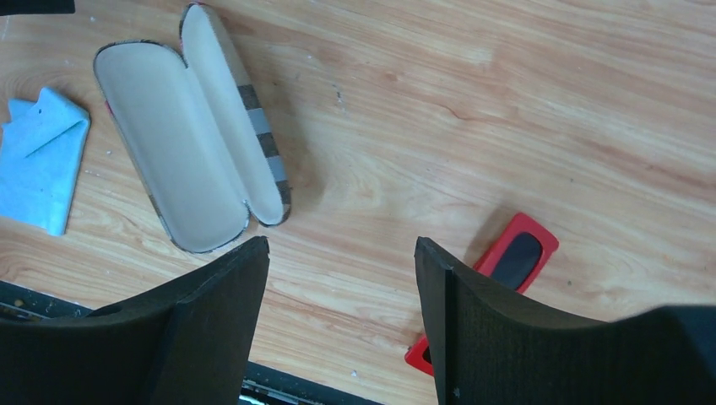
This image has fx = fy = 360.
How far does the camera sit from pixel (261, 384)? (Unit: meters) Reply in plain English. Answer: The camera sees pixel (261, 384) at a depth of 0.317 meters.
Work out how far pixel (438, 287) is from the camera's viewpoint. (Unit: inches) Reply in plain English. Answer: Measured from the camera, pixel (438, 287) is 4.4 inches away.
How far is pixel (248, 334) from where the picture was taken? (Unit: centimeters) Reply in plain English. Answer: Pixel (248, 334) has a depth from the camera of 12.3 centimeters.
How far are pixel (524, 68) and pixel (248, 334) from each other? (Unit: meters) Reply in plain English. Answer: From pixel (524, 68) to pixel (248, 334) it is 0.259 meters.
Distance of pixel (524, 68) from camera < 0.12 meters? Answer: no
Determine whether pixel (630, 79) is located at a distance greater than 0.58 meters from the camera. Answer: no
